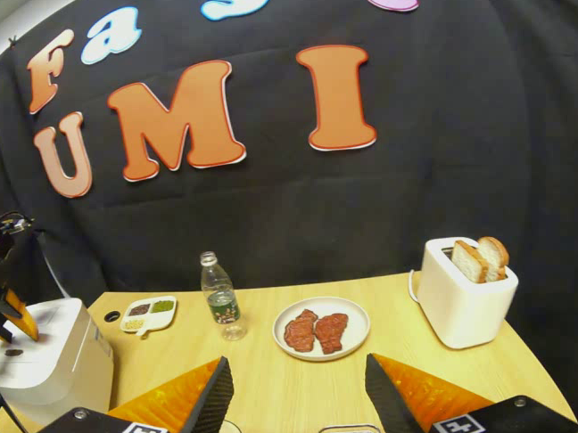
The point at (106, 101) lies at roughly 61.6 cm from the camera.
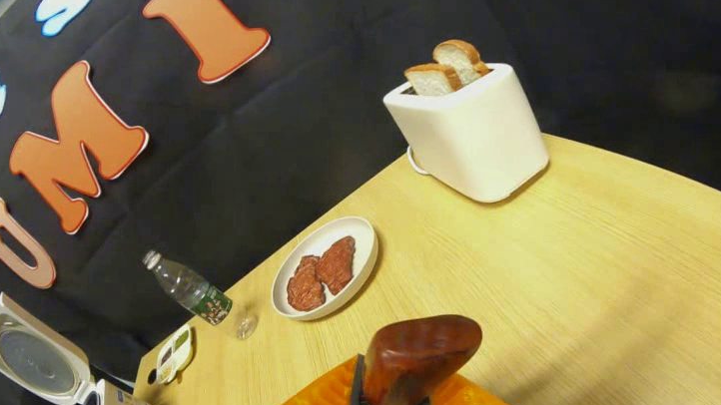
The point at (407, 248) lies at roughly 41.2 cm from the camera.
